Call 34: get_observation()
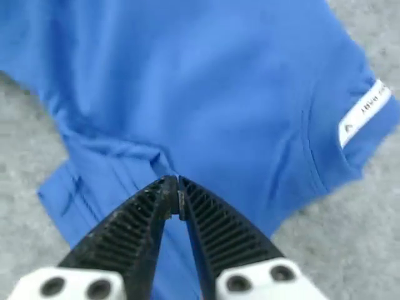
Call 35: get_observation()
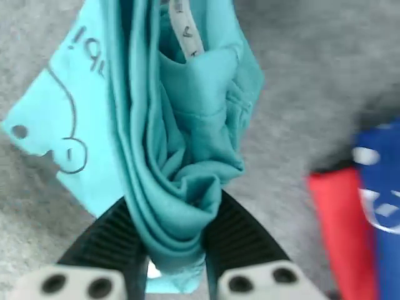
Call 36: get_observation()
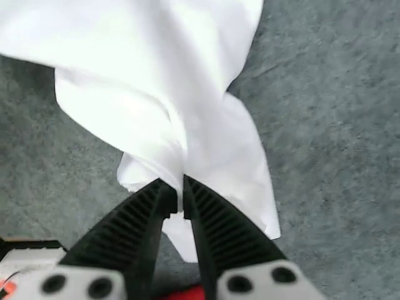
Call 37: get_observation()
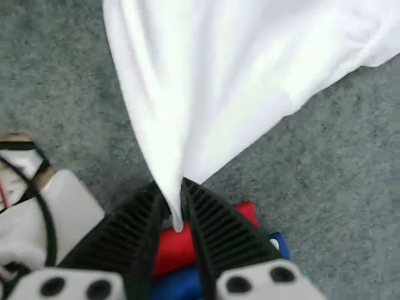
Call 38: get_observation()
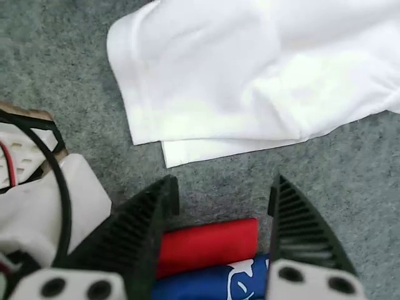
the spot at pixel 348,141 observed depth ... 23 centimetres
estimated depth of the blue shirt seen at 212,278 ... 21 centimetres
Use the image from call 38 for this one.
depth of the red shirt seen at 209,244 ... 22 centimetres
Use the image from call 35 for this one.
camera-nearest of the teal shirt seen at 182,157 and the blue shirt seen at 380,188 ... the teal shirt
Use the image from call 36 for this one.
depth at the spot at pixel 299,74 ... 20 centimetres
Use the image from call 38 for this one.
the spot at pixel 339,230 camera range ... 26 centimetres
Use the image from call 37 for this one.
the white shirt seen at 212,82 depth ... 18 centimetres
